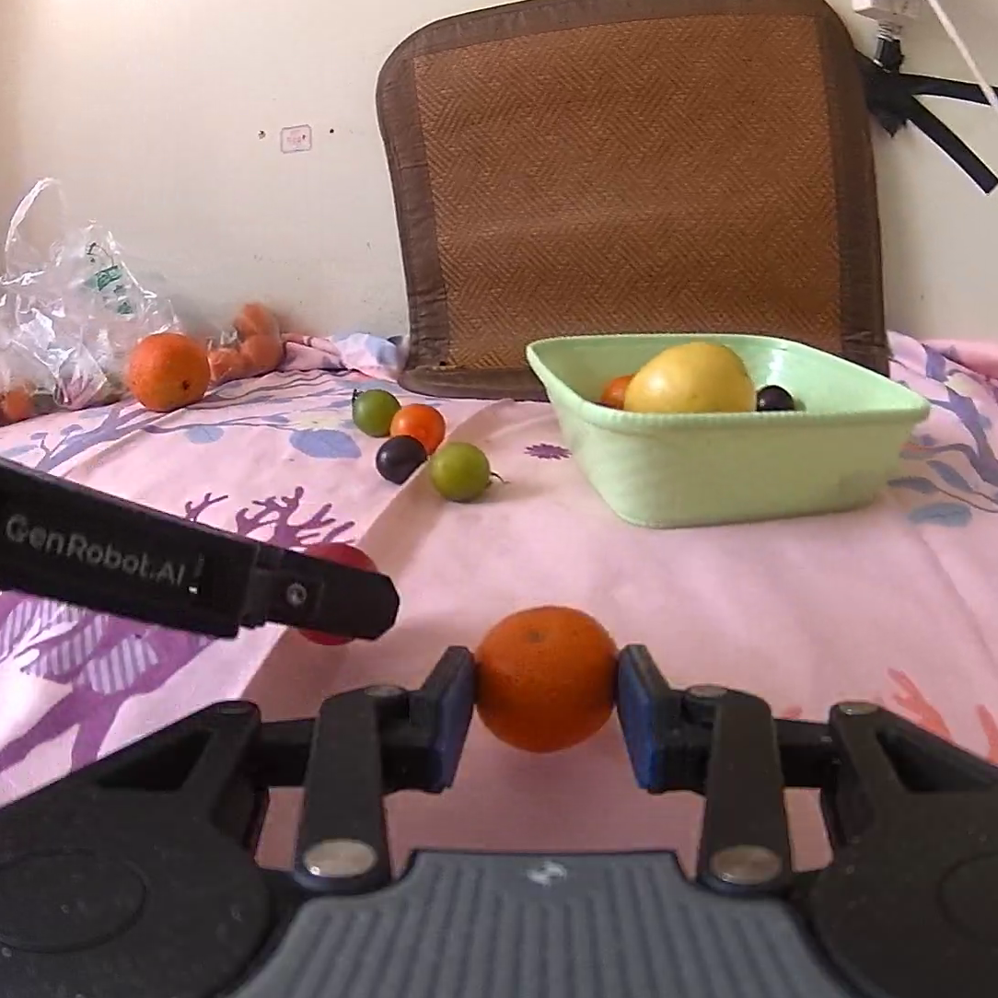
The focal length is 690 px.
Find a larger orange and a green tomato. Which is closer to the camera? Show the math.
Larger orange: at (545, 667), depth: about 13.3 cm
Green tomato: at (458, 468), depth: about 30.3 cm
Compare the depths: 13.3 < 30.3
Answer: larger orange
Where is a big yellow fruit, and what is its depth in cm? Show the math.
Pixel: (698, 376)
Edge pixels: (633, 377), (749, 377)
Apparent size = 749 - 633 = 116 px
Physical size: about 5.5 cm
Distance = focal length * physical size / apparent size = 690 * 5.5 / 116 = 32.7 cm
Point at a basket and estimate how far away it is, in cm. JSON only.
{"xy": [708, 468], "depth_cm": 26.4}
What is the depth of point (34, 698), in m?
0.18
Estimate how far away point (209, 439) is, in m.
0.40
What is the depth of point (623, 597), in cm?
23.9
